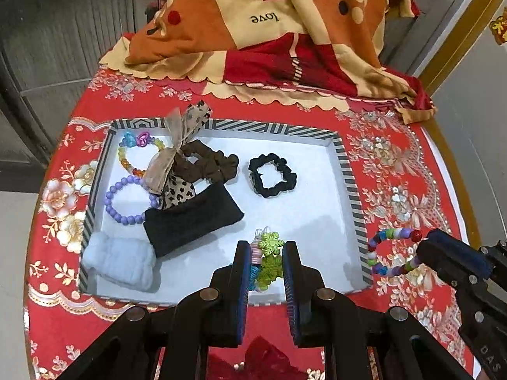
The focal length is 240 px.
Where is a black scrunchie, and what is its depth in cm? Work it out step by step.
Pixel: (288, 182)
Edges: (265, 154), (279, 192)
Apparent size = √((279 − 265)² + (192 − 154)²) = 40 px
Actual size ≈ 5.6 cm
Distance = focal length × actual size ÷ apparent size = 240 × 5.6 ÷ 40 = 33.6 cm
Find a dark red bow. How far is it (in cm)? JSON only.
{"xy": [266, 371], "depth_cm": 19.7}
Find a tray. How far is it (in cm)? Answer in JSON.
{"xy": [318, 214], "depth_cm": 31.6}
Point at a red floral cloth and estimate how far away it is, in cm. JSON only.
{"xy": [399, 177], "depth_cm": 39.0}
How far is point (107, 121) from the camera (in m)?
0.31
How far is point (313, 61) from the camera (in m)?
0.45
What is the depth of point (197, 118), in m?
0.28
